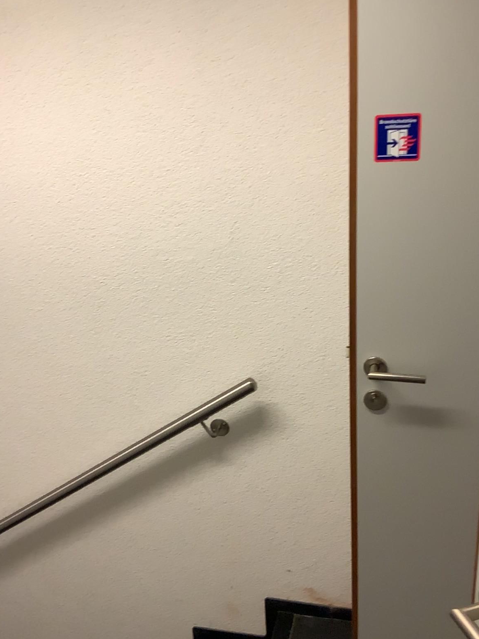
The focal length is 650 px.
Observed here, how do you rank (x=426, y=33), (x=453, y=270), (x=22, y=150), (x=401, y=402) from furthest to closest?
(x=22, y=150) → (x=401, y=402) → (x=453, y=270) → (x=426, y=33)

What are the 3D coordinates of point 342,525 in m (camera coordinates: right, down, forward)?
(0.30, 0.60, 1.91)

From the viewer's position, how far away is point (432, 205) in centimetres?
135

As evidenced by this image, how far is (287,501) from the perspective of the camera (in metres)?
2.02

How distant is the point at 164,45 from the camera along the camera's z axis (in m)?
1.64

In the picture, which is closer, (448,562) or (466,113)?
(466,113)

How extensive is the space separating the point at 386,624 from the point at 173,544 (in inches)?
29.8

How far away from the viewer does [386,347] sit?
4.86 feet

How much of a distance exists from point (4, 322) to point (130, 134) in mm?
735

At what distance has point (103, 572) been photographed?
7.59 feet

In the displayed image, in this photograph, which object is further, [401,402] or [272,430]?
[272,430]

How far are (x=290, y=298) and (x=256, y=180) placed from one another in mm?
329

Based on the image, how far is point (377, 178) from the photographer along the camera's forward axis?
53.9 inches

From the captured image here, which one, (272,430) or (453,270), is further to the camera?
(272,430)

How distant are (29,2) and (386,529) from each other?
1621mm

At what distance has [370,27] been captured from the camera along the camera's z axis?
1.27 meters

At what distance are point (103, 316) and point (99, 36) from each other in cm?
77

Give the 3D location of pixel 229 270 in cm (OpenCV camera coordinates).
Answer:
(-3, -14, 181)

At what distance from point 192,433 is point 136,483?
30 centimetres

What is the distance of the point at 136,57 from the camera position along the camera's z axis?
1.67m

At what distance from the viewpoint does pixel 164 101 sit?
1.69 meters

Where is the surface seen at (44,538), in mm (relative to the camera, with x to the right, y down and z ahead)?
(-690, 775, 2321)

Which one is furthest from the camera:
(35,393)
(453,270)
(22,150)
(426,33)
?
(35,393)
